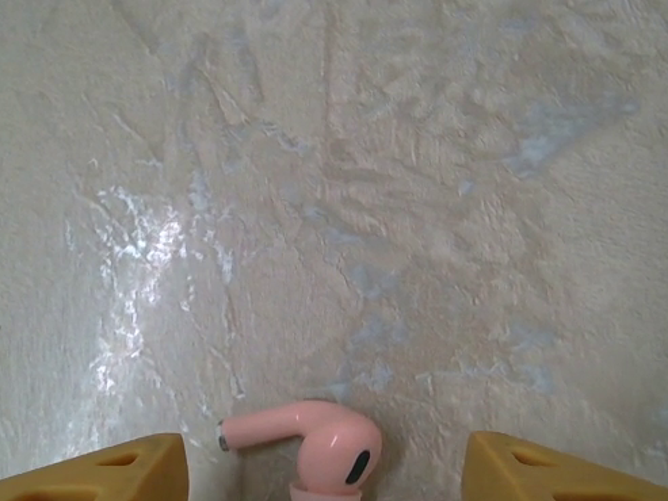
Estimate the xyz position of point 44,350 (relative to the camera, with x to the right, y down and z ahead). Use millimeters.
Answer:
(-65, 22, 117)

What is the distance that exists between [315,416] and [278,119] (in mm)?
70

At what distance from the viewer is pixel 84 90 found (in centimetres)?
13.6

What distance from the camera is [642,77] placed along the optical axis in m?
0.130

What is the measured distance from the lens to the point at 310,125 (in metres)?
0.130

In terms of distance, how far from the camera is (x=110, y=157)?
0.130m

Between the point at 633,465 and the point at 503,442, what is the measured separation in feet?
0.129

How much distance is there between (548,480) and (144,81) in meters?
0.125

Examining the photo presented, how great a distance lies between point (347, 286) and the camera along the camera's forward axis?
0.119m

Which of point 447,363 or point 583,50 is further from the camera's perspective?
point 583,50

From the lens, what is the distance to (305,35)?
0.138 meters

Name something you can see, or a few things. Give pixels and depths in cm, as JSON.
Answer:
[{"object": "bench", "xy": [461, 145], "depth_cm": 12.7}, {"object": "earbud", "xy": [320, 455], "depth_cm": 9.9}]

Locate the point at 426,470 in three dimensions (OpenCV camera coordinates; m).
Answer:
(0.019, 0.045, 0.107)

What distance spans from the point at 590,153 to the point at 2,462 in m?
0.148

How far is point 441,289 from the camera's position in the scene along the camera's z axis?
0.386ft

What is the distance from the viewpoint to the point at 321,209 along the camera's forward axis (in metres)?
0.124
